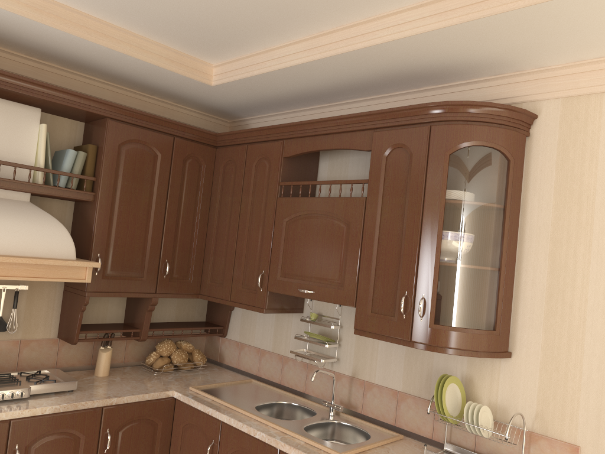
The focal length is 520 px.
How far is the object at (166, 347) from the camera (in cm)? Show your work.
Edges: (159, 354), (172, 341)
Real size ≈ 11.7 cm
Apparent size = √((172 − 159)² + (354 − 341)²) = 18 px
Distance = focal length × real size / apparent size = 520 × 11.7 / 18 = 338.0 cm
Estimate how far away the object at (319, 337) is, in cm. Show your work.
Edges: (304, 332), (334, 341)
Real size ≈ 17.1 cm
Apparent size = √((334 − 304)² + (341 − 332)²) = 31 px
Distance = focal length × real size / apparent size = 520 × 17.1 / 31 = 286.8 cm
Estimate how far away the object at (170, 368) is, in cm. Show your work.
Edges: (142, 368), (207, 365)
Real size ≈ 40.0 cm
Apparent size = √((207 − 142)² + (368 − 365)²) = 65 px
Distance = focal length × real size / apparent size = 520 × 40.0 / 65 = 320.0 cm
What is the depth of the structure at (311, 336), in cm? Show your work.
Edges: (336, 305), (323, 366)
Real size ≈ 34.0 cm
Apparent size = √((336 − 323)² + (366 − 305)²) = 62 px
Distance = focal length × real size / apparent size = 520 × 34.0 / 62 = 285.2 cm
